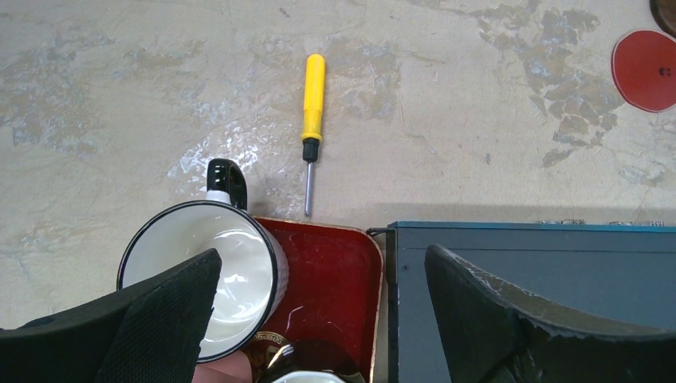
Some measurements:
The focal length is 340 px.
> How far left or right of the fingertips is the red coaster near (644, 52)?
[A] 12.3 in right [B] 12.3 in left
[A] 12.3 in right
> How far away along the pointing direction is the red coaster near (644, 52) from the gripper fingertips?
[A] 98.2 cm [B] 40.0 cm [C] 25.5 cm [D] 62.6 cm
[C] 25.5 cm
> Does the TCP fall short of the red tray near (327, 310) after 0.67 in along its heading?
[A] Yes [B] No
[A] Yes
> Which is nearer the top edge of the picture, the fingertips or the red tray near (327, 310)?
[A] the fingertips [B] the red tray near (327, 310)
[A] the fingertips
